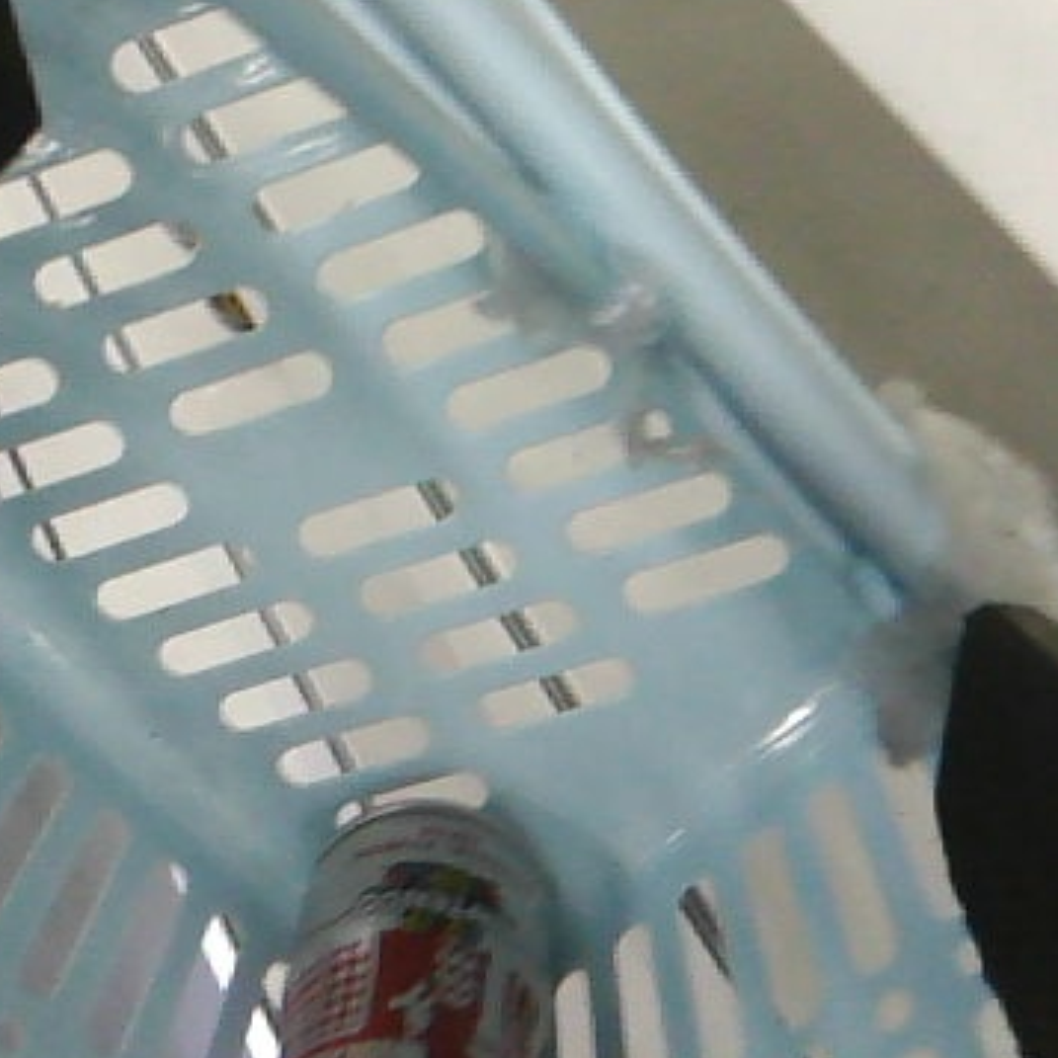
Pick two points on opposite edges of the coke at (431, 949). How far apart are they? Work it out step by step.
Real size ≈ 5.5 cm
Edges: (294, 949), (555, 949)
Size in the image = 555 - 294 = 261 px
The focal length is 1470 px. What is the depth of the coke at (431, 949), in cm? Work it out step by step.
Distance from the camera = focal length × real size / size in the image = 1470 × 5.5 / 261 = 31.0 cm
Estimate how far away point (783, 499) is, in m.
0.122
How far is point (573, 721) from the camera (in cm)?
31.8
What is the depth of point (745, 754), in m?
0.304
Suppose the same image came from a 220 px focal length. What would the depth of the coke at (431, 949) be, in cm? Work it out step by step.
Distance from the camera = focal length × real size / size in the image = 220 × 5.5 / 261 = 4.6 cm
